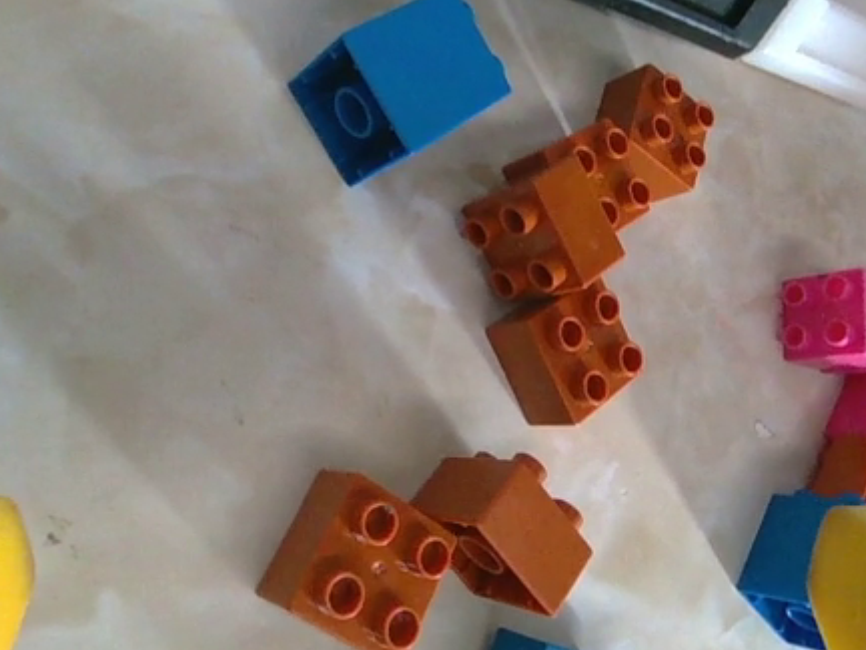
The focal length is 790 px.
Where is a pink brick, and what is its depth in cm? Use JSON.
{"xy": [838, 313], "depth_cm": 27.9}
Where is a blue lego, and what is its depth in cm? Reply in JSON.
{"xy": [772, 580], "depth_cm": 25.3}
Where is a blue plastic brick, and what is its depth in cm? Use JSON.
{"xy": [411, 73], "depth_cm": 18.6}
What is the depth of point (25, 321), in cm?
16.1
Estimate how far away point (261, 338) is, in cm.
18.8
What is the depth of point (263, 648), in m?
0.17
